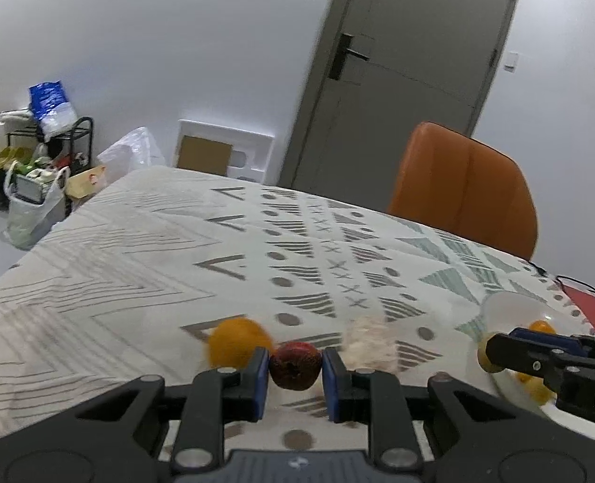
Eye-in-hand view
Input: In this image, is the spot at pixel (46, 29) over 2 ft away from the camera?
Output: Yes
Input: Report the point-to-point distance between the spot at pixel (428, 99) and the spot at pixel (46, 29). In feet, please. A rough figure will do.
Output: My estimate is 7 ft.
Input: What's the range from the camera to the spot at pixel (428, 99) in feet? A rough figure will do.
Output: 5 ft from the camera.
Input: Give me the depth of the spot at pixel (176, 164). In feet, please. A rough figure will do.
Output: 5 ft from the camera.
